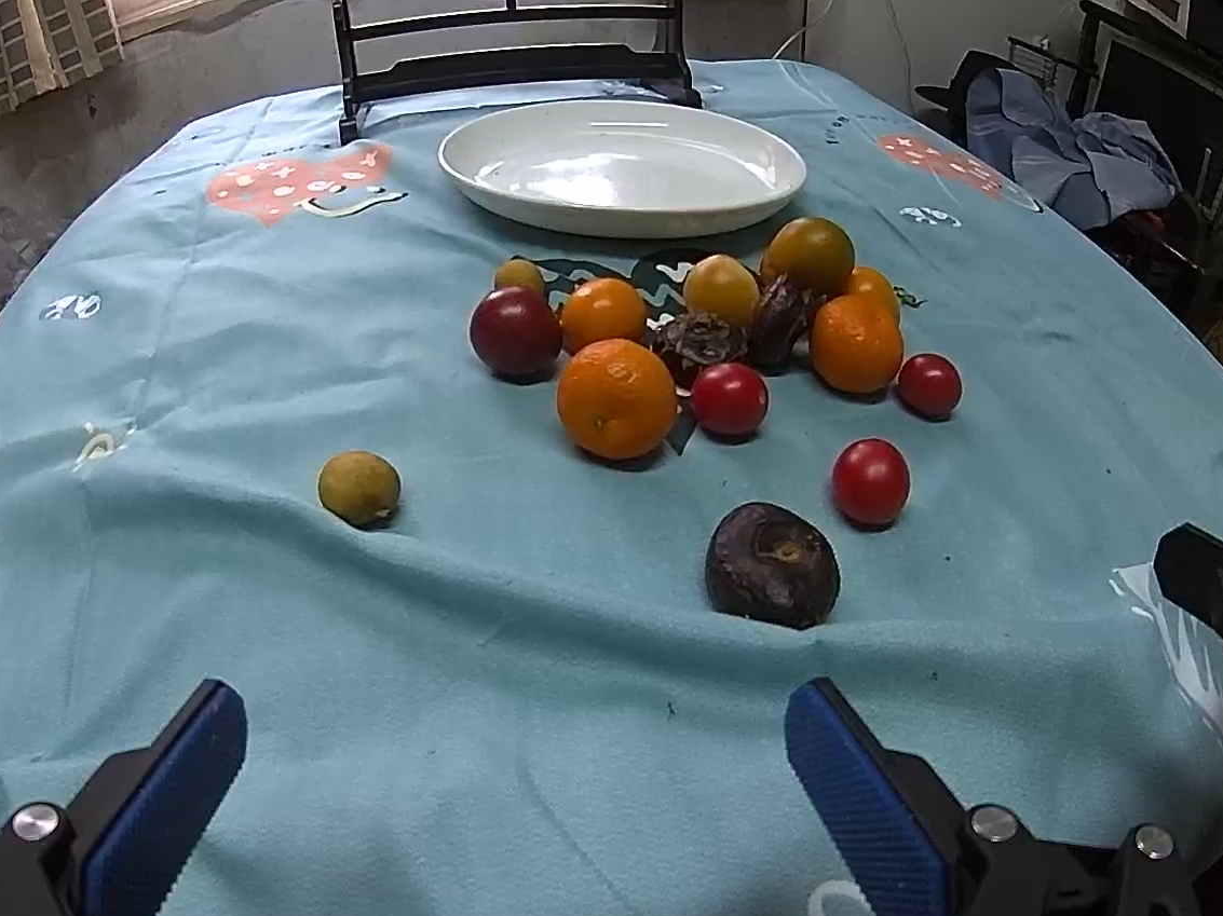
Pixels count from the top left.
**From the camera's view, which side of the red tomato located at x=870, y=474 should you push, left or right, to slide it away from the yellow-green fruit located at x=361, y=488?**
Left

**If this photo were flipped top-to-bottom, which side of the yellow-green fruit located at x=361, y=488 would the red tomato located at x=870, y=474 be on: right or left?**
Right

